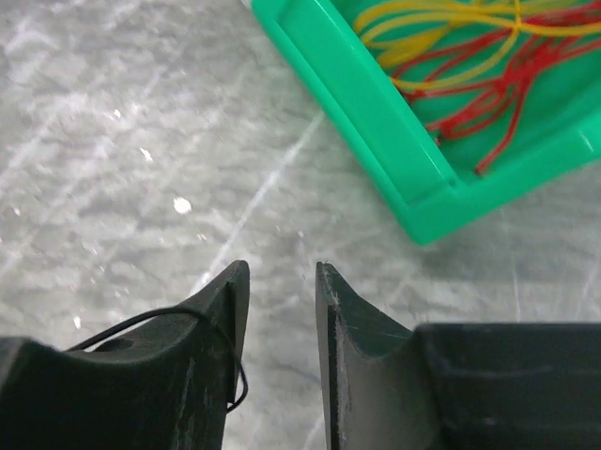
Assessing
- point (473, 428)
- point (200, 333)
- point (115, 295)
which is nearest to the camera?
point (473, 428)

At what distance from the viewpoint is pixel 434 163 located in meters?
0.142

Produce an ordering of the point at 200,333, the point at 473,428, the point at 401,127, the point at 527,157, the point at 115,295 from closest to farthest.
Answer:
the point at 473,428 < the point at 200,333 < the point at 527,157 < the point at 401,127 < the point at 115,295

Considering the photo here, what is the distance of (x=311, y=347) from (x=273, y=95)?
11.7 centimetres

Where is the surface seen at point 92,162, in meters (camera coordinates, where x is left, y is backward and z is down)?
(0.097, -0.187, -0.029)

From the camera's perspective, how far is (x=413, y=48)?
0.187 m

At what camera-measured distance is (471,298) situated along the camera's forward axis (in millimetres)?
180

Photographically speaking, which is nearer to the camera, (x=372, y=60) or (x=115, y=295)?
(x=372, y=60)

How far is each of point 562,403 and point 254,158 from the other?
0.168 m

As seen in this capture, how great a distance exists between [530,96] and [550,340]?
182 millimetres

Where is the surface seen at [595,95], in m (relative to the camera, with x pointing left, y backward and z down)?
(-0.101, -0.138, -0.044)

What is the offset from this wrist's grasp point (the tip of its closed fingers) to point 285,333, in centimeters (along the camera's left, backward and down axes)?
(0.0, -2.8, 2.9)

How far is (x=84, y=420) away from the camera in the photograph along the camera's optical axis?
43 millimetres

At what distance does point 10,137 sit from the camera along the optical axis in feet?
0.619

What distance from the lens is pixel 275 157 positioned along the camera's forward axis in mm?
188

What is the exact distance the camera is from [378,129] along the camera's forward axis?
0.492 feet

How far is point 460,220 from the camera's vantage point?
14.0 centimetres

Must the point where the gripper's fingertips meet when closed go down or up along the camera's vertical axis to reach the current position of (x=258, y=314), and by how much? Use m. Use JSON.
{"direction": "down", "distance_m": 0.021}

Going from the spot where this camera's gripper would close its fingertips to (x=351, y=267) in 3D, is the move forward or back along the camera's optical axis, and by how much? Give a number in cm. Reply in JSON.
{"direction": "forward", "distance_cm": 3.2}

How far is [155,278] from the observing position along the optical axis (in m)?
0.180

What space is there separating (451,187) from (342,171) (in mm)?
59

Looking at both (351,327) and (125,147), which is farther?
(125,147)

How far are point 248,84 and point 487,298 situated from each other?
14.7cm

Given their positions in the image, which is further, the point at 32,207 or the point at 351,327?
the point at 32,207

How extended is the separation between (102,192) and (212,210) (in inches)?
2.03

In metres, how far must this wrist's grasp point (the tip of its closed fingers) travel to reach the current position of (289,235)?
0.037

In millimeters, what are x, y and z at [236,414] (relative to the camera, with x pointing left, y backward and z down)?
(27, -173, 81)
